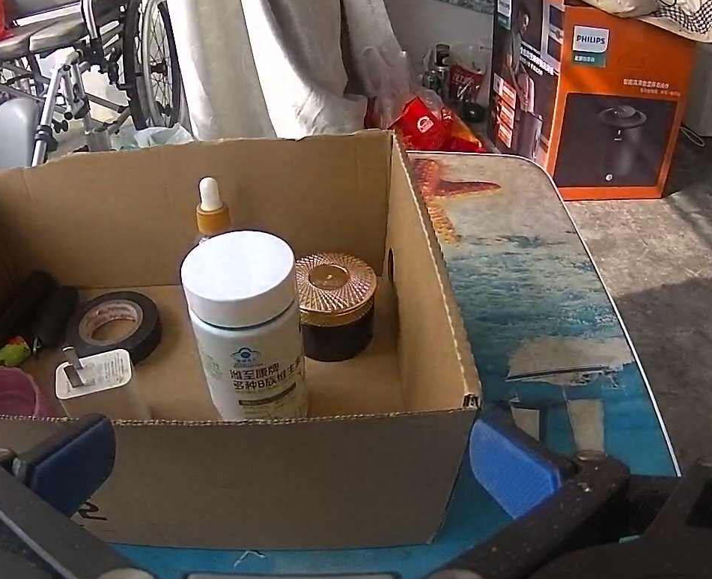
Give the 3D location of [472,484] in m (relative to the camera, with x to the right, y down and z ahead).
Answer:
(0.065, 0.106, 0.289)

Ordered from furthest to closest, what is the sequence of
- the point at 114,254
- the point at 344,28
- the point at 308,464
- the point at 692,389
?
the point at 344,28 > the point at 692,389 > the point at 114,254 > the point at 308,464

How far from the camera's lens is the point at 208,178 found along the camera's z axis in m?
0.33

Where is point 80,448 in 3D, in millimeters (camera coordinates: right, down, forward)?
(-54, 32, 98)

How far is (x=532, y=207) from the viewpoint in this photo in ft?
1.67

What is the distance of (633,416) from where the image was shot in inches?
12.71

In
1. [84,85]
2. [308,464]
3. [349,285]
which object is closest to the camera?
[308,464]

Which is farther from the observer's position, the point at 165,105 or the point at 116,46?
the point at 165,105

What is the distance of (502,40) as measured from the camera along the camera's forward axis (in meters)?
1.52

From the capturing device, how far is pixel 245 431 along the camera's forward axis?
18.2 centimetres

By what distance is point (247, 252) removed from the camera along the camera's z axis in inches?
10.17

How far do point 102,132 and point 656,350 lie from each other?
1.34 meters

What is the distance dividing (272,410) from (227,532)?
0.228 feet

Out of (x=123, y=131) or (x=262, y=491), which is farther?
(x=123, y=131)

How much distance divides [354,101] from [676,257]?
3.098ft

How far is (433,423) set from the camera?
0.617ft

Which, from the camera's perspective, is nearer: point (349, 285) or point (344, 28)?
point (349, 285)

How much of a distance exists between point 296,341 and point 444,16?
74.05 inches

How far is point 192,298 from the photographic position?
9.57 inches

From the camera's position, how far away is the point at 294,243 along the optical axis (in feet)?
1.30

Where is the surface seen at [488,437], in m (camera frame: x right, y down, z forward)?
(0.030, 0.033, 0.120)

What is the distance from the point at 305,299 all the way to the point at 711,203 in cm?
167.5

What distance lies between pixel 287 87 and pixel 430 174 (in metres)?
0.86
